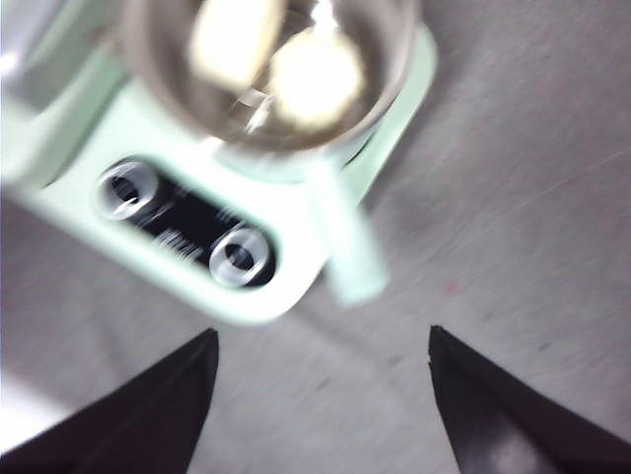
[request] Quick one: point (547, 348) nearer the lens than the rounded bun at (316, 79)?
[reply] no
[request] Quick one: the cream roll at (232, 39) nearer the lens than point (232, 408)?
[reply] yes
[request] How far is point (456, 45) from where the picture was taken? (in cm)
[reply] 38.2 cm
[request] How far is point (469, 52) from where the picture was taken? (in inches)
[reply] 15.1 in
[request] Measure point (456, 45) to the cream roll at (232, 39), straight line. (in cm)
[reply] 21.7 cm
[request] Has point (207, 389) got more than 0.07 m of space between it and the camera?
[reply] yes
